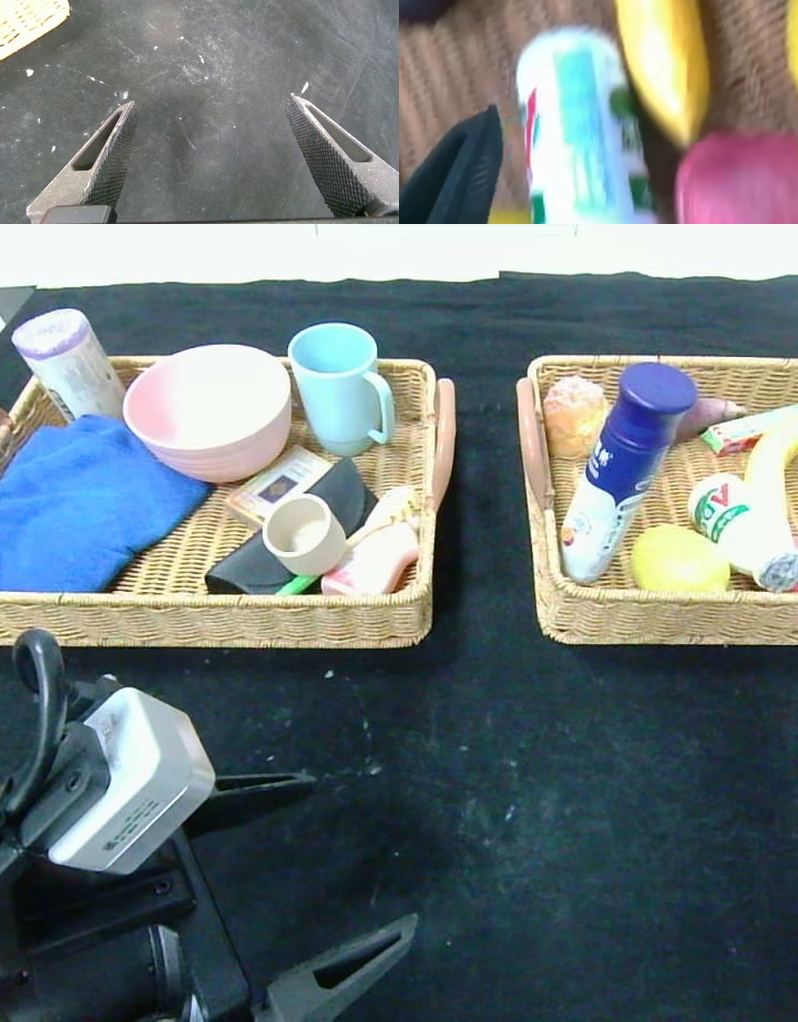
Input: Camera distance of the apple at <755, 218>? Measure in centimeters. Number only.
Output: 16.6
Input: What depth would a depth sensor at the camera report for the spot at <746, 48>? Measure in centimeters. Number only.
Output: 23.5
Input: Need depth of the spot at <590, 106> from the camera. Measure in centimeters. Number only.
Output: 20.2
